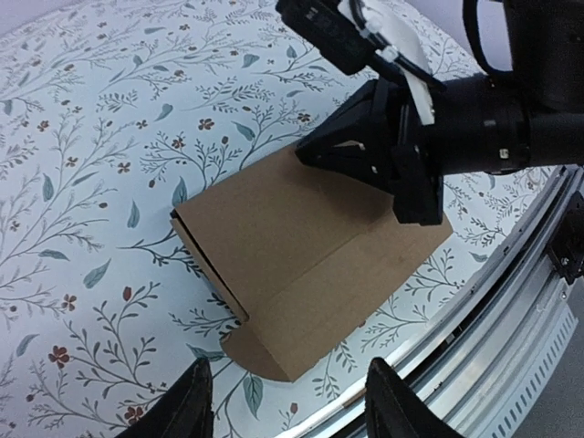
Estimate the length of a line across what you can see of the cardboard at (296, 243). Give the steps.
Physical span: about 13.5 cm
Edges: (235, 175), (365, 319)
Apparent span = sqrt((365 - 235)^2 + (319 - 175)^2) = 194 px
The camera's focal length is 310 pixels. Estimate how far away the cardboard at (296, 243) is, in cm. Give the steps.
Distance = focal length * physical span / apparent span = 310 * 13.5 / 194 = 21.6 cm
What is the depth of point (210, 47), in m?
0.358
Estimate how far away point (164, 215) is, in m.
0.251
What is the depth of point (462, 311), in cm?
25.9
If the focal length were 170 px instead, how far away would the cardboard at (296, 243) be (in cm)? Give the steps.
Distance = focal length * physical span / apparent span = 170 * 13.5 / 194 = 11.8 cm
